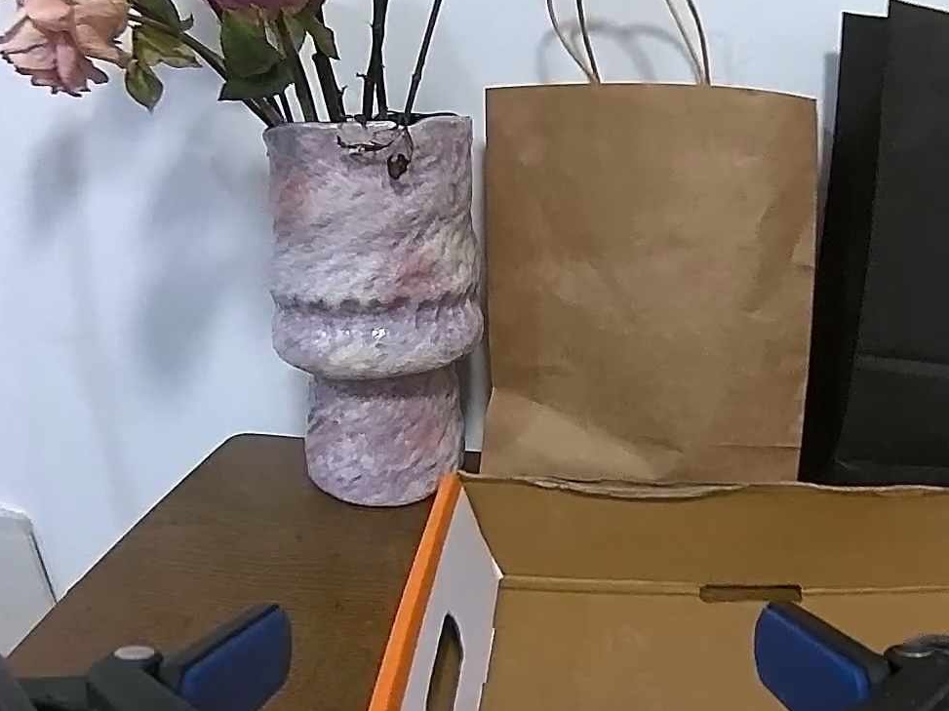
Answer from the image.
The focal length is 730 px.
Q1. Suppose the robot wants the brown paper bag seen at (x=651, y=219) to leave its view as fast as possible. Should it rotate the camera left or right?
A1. left

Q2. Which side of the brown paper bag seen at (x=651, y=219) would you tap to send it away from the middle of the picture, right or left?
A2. left

